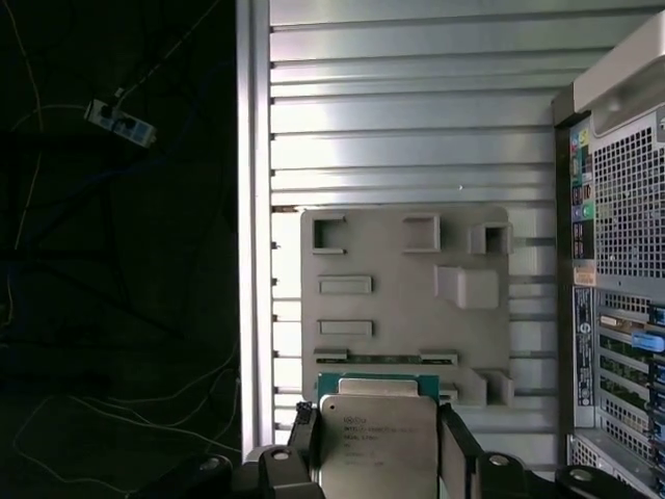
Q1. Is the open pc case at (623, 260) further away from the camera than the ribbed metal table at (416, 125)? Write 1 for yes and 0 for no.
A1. 0

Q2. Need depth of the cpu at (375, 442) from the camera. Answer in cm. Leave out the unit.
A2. 14.4

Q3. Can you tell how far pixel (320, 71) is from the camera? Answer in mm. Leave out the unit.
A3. 448

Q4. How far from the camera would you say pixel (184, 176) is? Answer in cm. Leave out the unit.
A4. 127.5

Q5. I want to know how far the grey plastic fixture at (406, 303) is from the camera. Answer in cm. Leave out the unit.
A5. 43.5

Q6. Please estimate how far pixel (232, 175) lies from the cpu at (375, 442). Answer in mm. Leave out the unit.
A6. 1206

